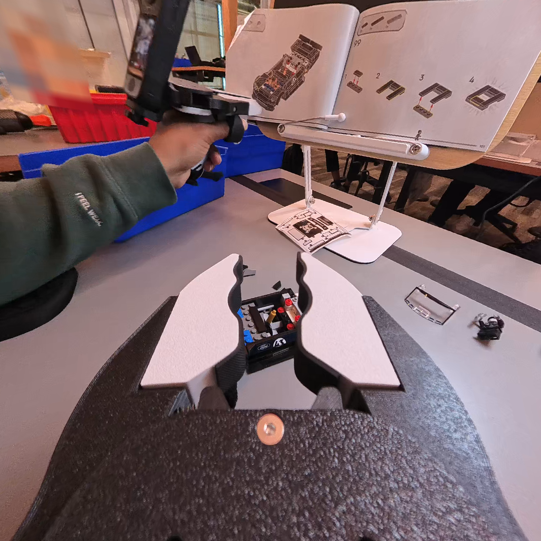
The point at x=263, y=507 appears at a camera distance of 3.9 cm.
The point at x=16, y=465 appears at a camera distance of 15.3 cm.
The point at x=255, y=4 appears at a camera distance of 457.3 cm.
